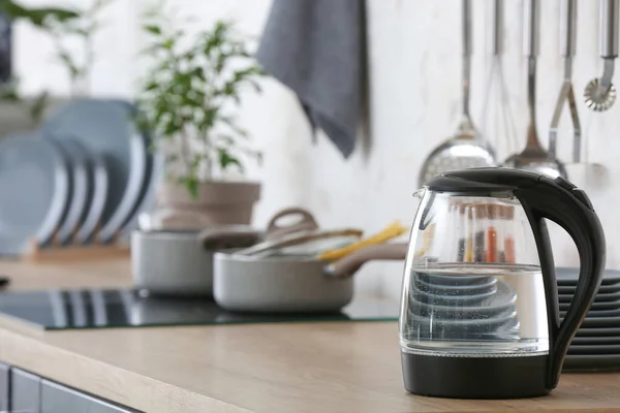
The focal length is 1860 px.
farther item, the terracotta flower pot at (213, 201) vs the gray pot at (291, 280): The terracotta flower pot.
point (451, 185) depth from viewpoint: 1.8 m.
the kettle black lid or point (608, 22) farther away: Point (608, 22).
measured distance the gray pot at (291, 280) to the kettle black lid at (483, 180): 0.8 m.
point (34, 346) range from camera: 2.2 m.
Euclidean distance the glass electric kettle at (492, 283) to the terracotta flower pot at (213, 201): 1.5 m.
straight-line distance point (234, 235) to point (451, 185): 1.0 m.
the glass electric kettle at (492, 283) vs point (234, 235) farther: Point (234, 235).
